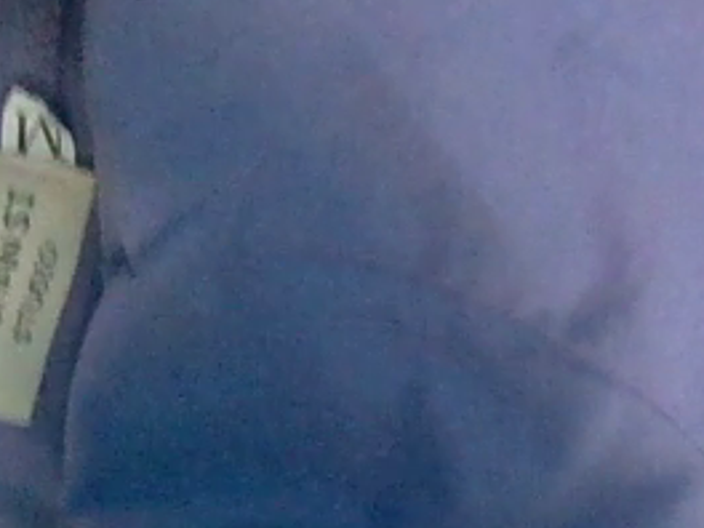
closer one? the surface at column 534, row 417 / the surface at column 57, row 30 The surface at column 57, row 30 is closer.
More than 0.076 metres between the camera and the surface at column 273, row 228? Yep
From the surface at column 534, row 417, how far is the surface at column 273, row 228 (metres)? Straight line: 0.060 metres.
depth of the surface at column 420, row 169
I need it in metres. I'd estimate 0.170 metres.
Does the surface at column 353, row 137 sit beyond the 0.068 metres mark from the camera? Yep
